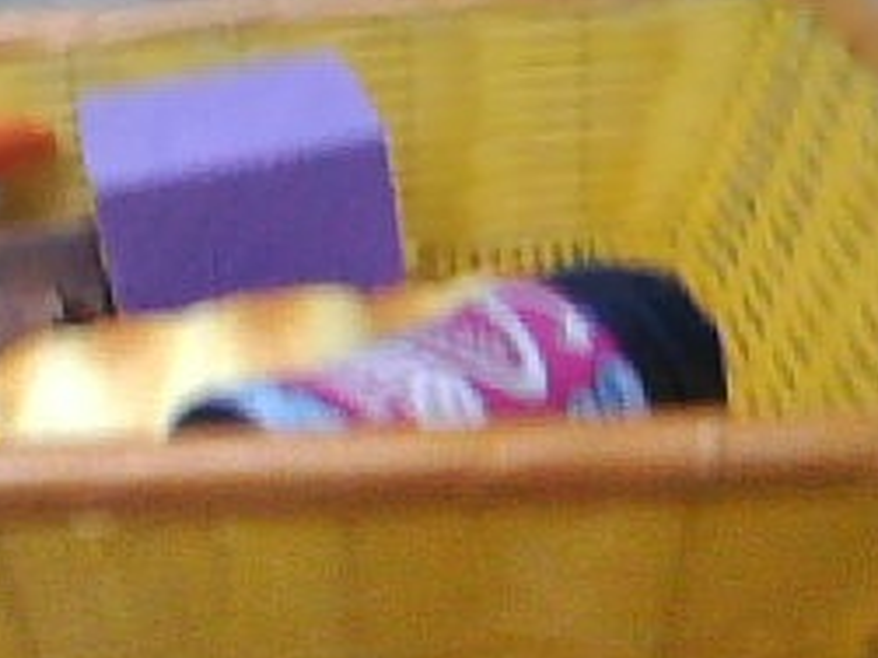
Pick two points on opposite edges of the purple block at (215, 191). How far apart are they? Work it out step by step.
Real size ≈ 5.7 cm
Endpoints: (96, 211), (386, 163)
Size in pixels = sqrt((386 - 96)^2 + (211 - 163)^2) = 294 px
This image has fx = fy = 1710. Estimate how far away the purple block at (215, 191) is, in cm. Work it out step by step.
Depth = focal length * real size / size in pixels = 1710 * 5.7 / 294 = 33.2 cm
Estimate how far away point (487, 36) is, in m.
0.426
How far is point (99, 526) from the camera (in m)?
0.194
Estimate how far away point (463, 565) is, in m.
0.199
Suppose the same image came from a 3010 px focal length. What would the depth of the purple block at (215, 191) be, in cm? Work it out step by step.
Depth = focal length * real size / size in pixels = 3010 * 5.7 / 294 = 58.4 cm
